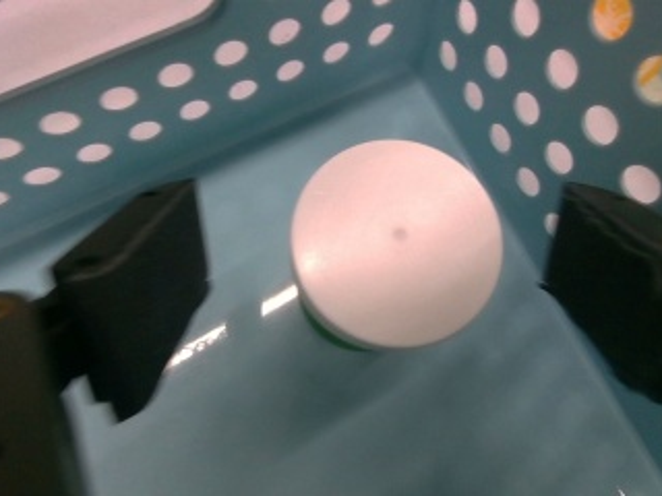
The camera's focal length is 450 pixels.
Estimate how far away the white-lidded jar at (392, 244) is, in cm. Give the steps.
Actual span ≈ 3.9 cm
Edges: (290, 244), (501, 244)
Span in the image = 501 - 290 = 211 px
Distance = focal length · actual span / span in the image = 450 · 3.9 / 211 = 8.3 cm
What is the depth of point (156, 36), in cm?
9.9
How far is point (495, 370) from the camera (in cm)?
13.4
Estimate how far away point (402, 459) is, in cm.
12.7
